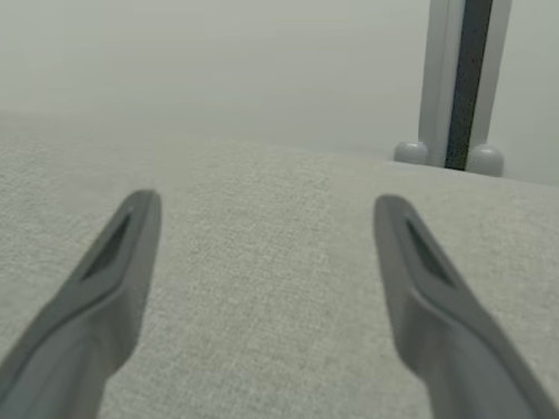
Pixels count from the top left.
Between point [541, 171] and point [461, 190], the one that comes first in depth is point [461, 190].
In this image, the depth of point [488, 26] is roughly 56 centimetres.
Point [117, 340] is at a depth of 8 centimetres.
